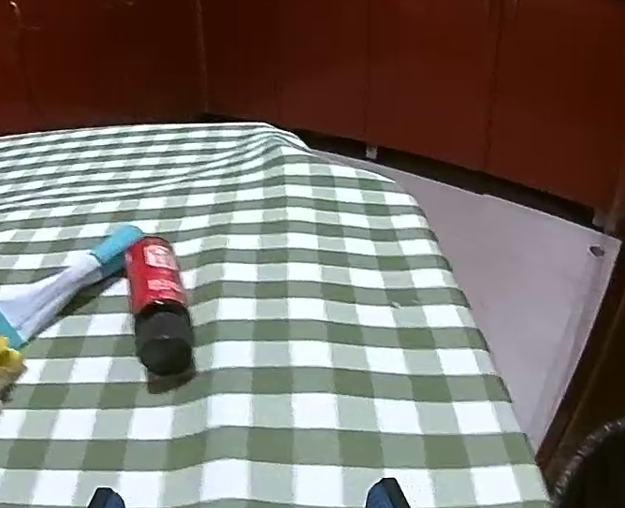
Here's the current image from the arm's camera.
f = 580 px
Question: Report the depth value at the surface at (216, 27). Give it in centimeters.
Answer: 190.6cm

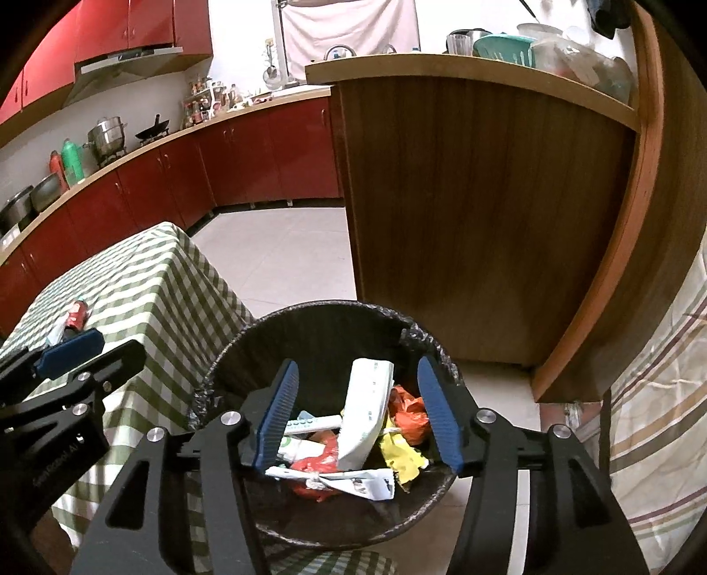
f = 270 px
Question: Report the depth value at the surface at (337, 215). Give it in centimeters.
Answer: 162.5cm

